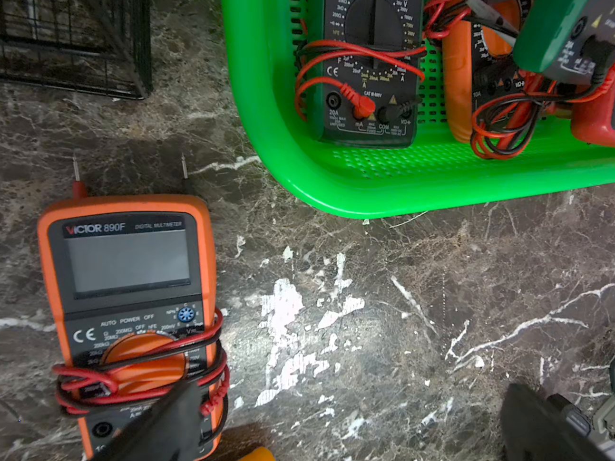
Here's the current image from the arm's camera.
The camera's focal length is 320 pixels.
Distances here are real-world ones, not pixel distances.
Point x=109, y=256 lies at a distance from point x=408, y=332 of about 0.251m.
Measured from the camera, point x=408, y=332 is 0.307m away.
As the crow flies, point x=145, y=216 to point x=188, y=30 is 0.116m.
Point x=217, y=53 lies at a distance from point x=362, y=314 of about 0.223m.
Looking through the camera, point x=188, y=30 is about 0.213m away.
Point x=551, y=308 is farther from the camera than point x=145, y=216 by 0.169m.
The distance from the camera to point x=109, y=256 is 0.190m.
